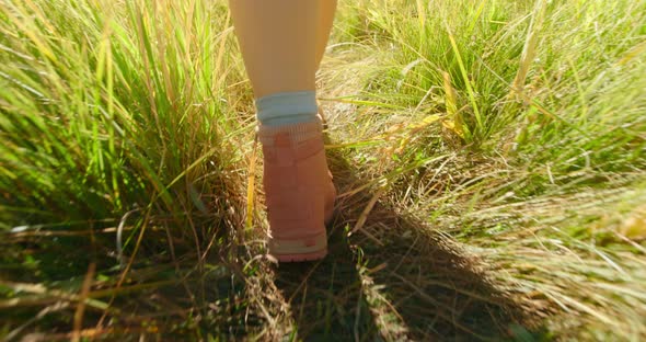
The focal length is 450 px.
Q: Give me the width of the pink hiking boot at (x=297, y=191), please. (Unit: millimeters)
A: Approximately 90 mm.
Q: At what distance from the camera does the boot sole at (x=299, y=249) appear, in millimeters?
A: Approximately 585 mm.
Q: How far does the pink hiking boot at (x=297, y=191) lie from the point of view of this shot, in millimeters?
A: Approximately 588 mm.
